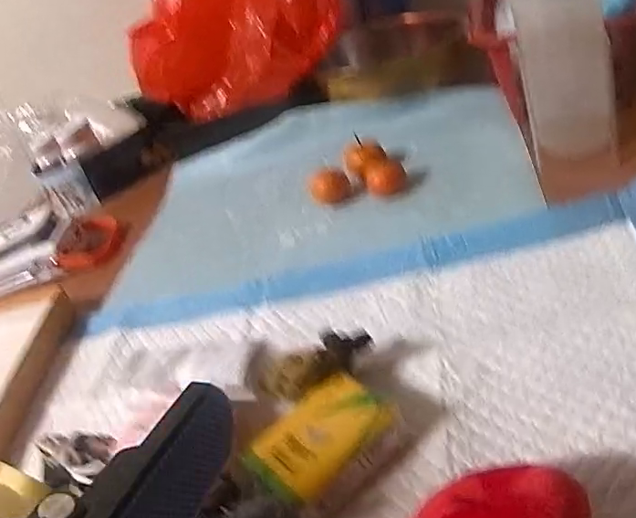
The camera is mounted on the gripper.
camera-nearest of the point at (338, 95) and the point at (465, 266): the point at (465, 266)
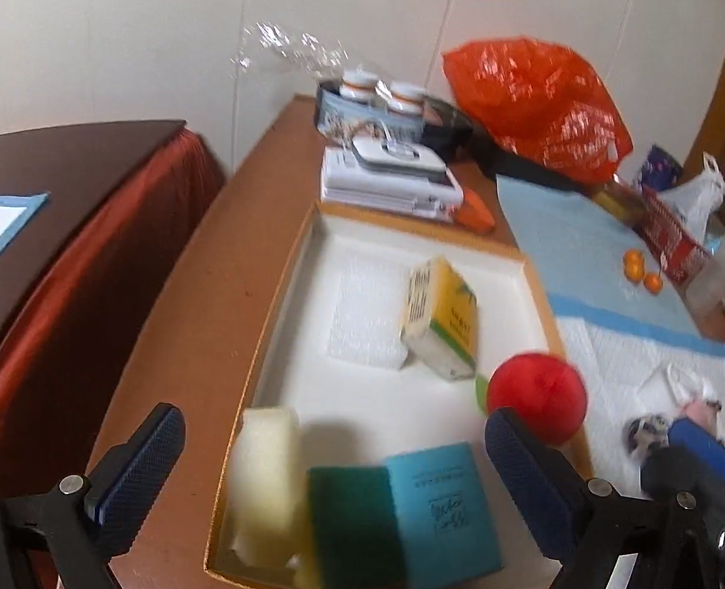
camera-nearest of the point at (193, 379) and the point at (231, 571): the point at (231, 571)
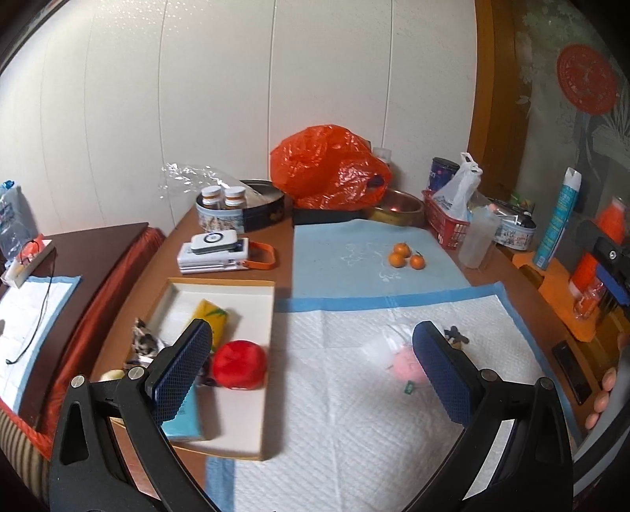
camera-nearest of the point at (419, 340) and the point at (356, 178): the point at (419, 340)
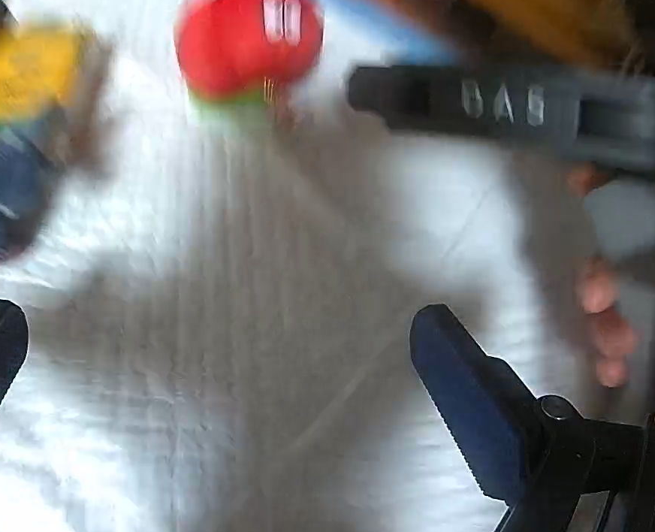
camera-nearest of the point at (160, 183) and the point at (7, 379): the point at (7, 379)
